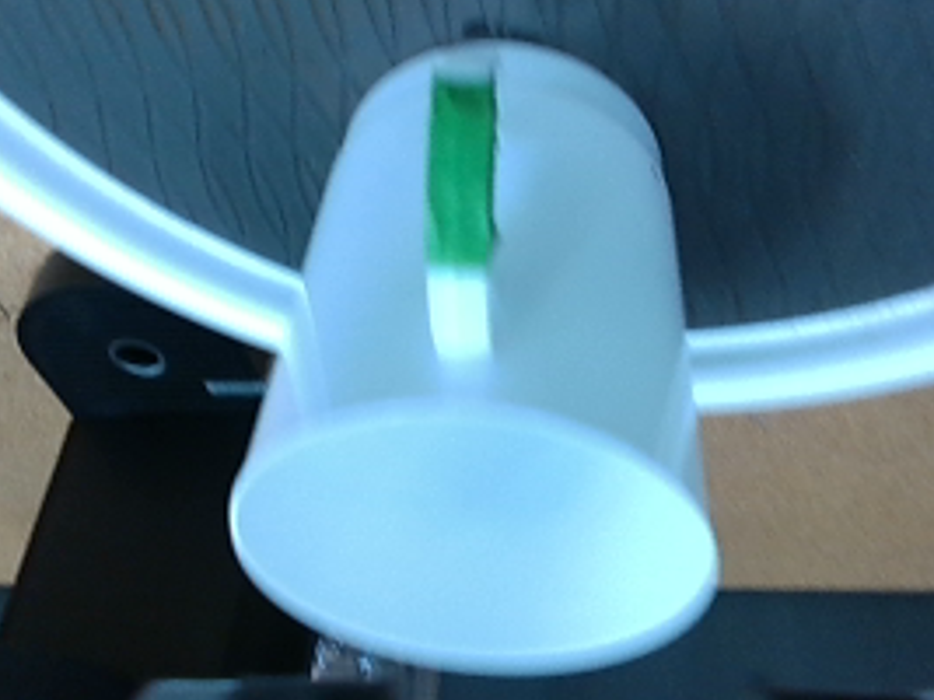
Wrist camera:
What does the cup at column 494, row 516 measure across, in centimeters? roughly 6.4 cm
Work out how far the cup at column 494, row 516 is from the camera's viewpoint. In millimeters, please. roughly 195 mm
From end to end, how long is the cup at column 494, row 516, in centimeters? roughly 11.0 cm
